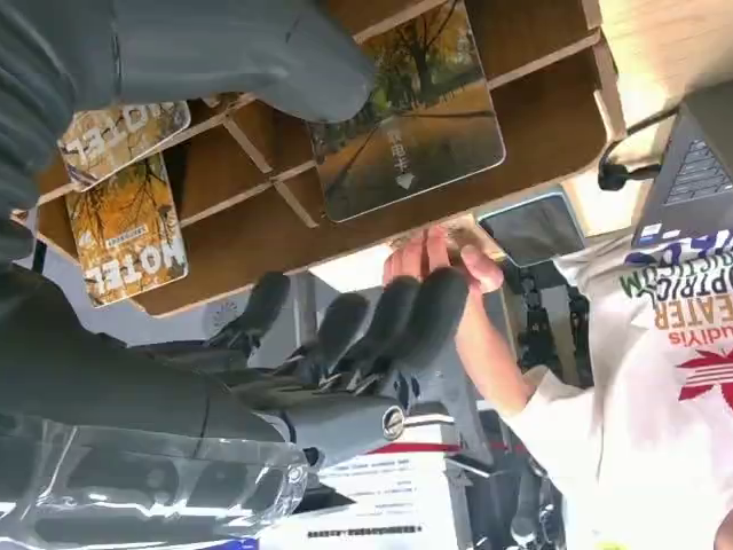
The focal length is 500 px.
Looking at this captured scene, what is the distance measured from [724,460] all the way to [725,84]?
0.553 metres

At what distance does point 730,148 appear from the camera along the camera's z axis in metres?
0.286

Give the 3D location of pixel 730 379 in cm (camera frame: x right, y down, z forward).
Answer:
(50.5, 14.6, 68.1)

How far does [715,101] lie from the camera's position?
1.028 feet

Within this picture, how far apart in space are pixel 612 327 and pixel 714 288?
15.1 centimetres

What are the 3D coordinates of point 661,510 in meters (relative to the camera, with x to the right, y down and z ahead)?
(0.403, 0.322, 0.668)

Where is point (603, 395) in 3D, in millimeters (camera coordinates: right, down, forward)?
(353, 180, 734)

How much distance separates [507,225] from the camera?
455 millimetres

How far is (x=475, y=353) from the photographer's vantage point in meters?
0.653

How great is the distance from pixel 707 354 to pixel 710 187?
0.387 m

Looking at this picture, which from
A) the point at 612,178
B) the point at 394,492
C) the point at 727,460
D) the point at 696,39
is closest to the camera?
the point at 696,39

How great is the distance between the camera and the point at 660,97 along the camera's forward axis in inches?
12.96

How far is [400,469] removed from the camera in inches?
231.90

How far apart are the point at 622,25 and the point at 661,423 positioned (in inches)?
24.02

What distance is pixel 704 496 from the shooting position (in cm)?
64.8

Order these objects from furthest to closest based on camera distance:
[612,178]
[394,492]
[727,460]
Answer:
[394,492]
[727,460]
[612,178]

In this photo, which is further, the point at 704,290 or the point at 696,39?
the point at 704,290

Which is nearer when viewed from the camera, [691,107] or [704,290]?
[691,107]

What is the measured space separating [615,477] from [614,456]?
2.9 cm

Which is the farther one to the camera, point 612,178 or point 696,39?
point 612,178

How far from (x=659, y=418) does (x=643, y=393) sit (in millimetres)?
39

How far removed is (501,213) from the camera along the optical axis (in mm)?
434

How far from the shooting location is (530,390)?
734 millimetres
